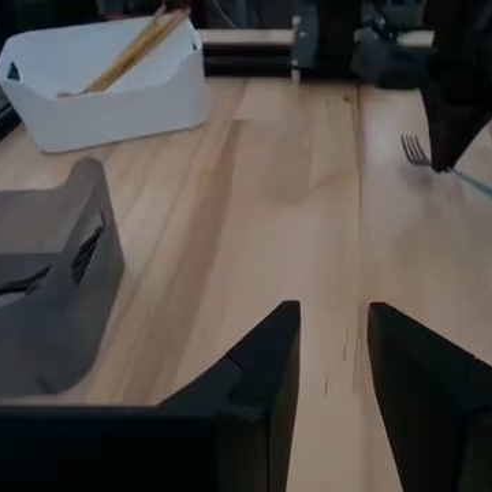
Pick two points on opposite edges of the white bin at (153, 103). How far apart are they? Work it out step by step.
Actual size ≈ 18.4 cm
Opposite edges: (7, 96), (202, 72)
Apparent size = √((202 − 7)² + (96 − 72)²) = 196 px
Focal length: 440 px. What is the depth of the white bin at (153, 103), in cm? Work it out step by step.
Distance = focal length × actual size / apparent size = 440 × 18.4 / 196 = 41.3 cm
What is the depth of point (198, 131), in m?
0.481
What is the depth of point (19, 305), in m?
0.209
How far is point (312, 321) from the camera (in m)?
0.294
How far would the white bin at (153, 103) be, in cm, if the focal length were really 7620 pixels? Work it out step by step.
Distance = focal length × actual size / apparent size = 7620 × 18.4 / 196 = 715.3 cm
